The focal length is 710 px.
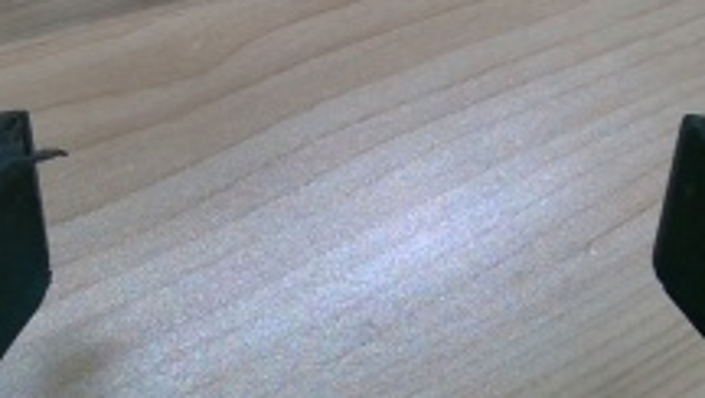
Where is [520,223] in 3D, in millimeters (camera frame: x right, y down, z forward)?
(34, 5, 149)

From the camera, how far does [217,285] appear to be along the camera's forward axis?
129 millimetres

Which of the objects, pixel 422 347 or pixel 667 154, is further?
pixel 667 154

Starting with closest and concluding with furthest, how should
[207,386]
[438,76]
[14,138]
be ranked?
1. [14,138]
2. [207,386]
3. [438,76]

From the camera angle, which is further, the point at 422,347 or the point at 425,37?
the point at 425,37

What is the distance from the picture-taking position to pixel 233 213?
0.137 m

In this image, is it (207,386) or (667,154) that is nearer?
(207,386)

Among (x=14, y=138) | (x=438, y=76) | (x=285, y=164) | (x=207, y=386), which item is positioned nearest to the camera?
(x=14, y=138)

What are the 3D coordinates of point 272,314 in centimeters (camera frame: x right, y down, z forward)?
(-1.5, 2.1, 12.9)

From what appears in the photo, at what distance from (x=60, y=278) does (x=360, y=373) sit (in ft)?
0.183

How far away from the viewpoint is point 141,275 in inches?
5.02

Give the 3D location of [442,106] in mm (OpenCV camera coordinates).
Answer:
(20, -21, 161)

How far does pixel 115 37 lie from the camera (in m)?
0.153

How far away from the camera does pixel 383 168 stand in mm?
149

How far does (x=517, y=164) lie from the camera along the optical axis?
0.157 meters

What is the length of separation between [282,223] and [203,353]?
29 mm

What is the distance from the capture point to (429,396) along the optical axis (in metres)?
0.127

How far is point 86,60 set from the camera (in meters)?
0.148

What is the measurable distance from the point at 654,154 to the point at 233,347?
10.5 cm

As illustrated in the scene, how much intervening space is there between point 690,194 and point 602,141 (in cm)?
7.5

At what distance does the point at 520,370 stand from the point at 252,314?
0.163ft

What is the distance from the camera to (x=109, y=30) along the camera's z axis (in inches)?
6.02
